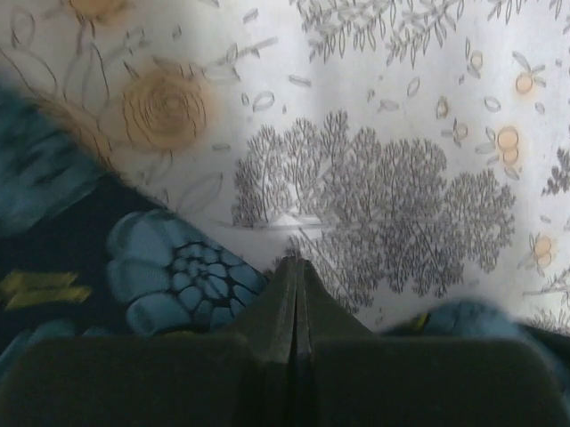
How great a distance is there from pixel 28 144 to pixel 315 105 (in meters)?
0.095

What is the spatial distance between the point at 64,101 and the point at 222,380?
0.119 meters

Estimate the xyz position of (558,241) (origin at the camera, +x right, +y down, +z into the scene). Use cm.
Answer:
(13.7, 1.4, 18.2)

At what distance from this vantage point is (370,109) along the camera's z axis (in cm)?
14.6

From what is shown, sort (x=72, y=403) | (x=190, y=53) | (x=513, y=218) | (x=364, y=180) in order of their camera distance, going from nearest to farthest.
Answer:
(x=72, y=403) → (x=190, y=53) → (x=364, y=180) → (x=513, y=218)

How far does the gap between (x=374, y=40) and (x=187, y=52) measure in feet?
0.220

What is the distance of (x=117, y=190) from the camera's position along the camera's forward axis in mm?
132

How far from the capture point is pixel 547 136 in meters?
0.167

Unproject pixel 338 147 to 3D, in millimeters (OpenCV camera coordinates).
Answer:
(21, -25, 146)

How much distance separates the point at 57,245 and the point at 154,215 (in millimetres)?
33

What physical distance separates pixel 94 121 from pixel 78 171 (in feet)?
0.056

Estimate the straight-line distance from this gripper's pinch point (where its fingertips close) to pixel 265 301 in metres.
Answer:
0.050

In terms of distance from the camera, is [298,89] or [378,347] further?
[298,89]

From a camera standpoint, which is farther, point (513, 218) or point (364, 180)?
point (513, 218)

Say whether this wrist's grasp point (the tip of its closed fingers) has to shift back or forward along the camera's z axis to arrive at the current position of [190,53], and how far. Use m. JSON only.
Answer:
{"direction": "back", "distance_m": 0.021}

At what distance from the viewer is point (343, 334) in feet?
0.254

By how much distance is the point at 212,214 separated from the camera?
0.141m

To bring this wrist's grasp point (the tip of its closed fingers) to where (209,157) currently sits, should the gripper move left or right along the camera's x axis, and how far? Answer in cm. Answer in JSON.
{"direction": "left", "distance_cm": 3.2}

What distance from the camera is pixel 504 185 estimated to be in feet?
0.549

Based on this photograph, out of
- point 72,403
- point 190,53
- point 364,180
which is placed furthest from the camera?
point 364,180

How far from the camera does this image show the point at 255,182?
14.2cm

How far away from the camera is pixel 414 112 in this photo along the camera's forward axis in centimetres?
15.0

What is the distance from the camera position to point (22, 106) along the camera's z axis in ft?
0.394

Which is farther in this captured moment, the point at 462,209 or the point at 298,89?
the point at 462,209

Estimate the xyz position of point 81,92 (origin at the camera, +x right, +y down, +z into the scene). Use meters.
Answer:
(-0.064, -0.038, 0.124)

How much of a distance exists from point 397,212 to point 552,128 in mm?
84

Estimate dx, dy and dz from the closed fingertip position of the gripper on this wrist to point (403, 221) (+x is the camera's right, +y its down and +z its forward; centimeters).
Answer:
(4.5, -1.7, 1.1)
